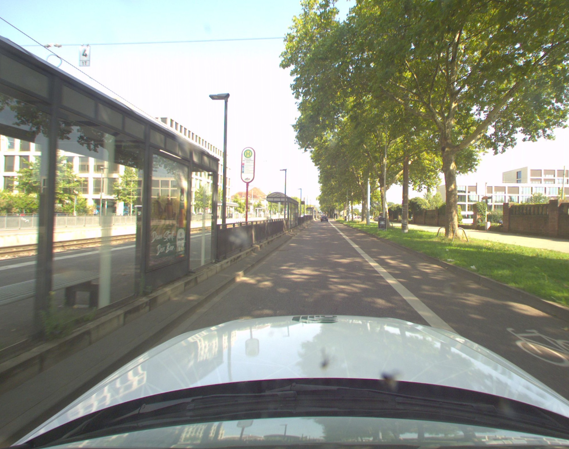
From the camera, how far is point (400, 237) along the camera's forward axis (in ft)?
50.8

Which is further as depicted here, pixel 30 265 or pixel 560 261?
pixel 560 261

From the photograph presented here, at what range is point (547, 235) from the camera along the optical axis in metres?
17.2

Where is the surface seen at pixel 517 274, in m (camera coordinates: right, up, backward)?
(5.10, -1.08, -5.56)

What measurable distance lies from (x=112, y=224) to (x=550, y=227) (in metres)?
33.4

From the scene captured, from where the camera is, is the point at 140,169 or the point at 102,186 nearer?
the point at 140,169

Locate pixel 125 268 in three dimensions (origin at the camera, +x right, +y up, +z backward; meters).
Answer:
(-3.38, -0.92, -6.36)

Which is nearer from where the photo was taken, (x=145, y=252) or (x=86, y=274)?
(x=86, y=274)

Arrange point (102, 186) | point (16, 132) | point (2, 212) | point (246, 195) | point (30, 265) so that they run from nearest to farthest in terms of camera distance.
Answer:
point (16, 132) < point (30, 265) < point (246, 195) < point (2, 212) < point (102, 186)

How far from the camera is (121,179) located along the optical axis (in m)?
42.5

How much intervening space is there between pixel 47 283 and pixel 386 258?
8675mm

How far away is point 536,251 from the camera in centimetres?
980

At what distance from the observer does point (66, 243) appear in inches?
573

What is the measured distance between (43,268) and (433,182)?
42895 mm

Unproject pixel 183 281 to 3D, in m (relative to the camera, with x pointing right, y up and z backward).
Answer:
(-1.79, -1.02, -5.23)

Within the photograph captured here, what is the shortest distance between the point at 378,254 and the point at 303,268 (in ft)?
12.6

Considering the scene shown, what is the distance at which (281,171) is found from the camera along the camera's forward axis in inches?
818

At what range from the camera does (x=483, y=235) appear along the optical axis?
1917cm

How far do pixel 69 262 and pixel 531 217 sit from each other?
26.2 meters

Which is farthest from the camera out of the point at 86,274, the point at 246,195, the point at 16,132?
the point at 246,195

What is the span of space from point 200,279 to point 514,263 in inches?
323

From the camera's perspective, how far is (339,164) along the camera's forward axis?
2925 cm

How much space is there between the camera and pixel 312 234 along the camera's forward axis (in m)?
22.2
